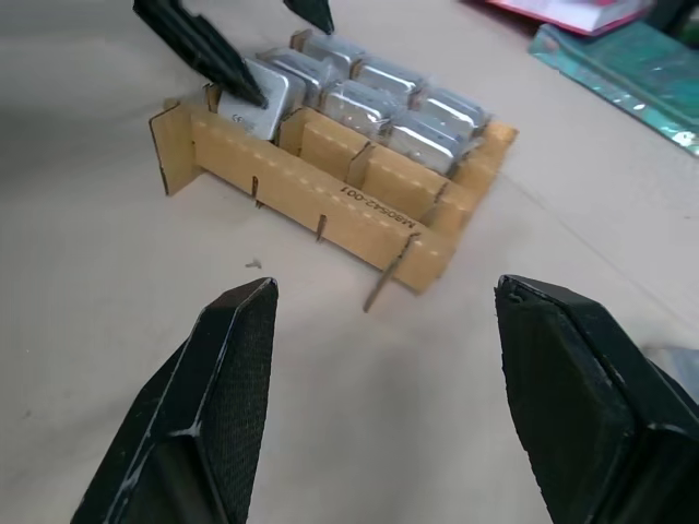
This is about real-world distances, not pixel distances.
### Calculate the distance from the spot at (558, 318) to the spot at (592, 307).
0.7 cm

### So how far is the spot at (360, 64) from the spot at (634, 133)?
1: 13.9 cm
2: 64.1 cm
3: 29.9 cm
3

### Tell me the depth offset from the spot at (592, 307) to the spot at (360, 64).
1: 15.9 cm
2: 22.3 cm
2

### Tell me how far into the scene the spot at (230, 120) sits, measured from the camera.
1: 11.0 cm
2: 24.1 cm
2

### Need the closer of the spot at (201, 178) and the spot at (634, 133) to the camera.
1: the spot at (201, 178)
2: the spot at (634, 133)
1

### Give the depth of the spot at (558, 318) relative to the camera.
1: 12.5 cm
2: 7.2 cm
2

